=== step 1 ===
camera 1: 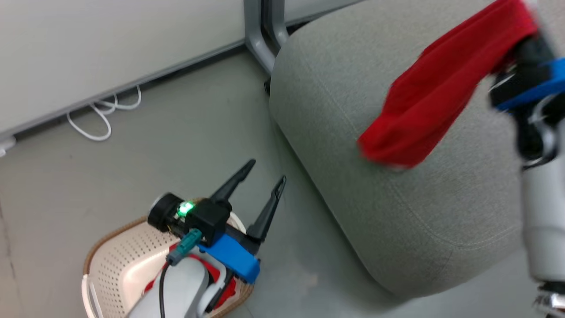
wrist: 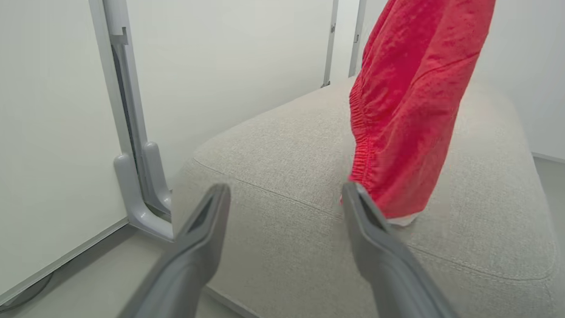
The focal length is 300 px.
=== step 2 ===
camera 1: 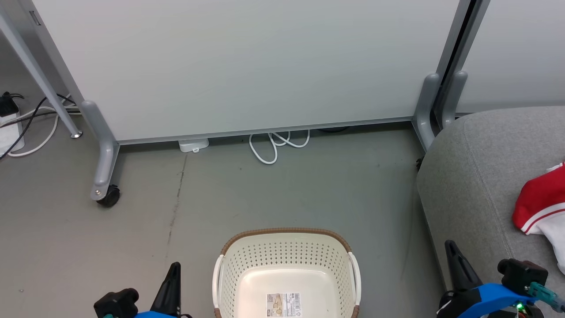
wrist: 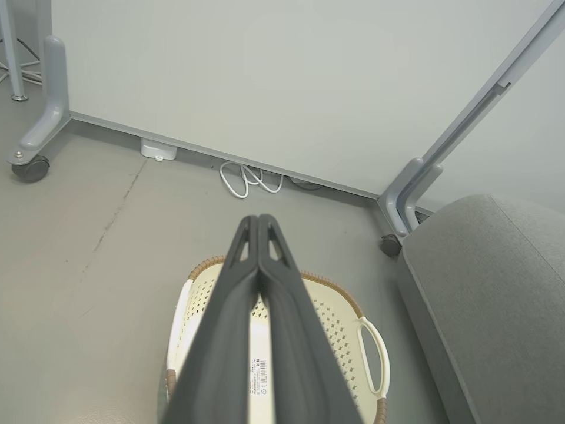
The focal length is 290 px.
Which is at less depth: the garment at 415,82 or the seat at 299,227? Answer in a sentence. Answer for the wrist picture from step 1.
It looks like the garment is nearer.
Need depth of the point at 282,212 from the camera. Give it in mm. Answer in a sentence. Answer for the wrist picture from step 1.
It's 382mm away.
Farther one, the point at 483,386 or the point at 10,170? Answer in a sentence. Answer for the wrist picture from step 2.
The more distant is the point at 10,170.
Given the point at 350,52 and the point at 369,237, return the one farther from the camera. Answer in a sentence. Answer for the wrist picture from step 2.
My answer is the point at 369,237.
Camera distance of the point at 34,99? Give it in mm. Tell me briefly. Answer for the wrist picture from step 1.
Estimated at 512mm.
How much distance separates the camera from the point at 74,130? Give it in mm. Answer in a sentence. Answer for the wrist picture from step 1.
The camera is 584mm from the point at 74,130.
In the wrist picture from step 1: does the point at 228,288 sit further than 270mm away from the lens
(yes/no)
yes
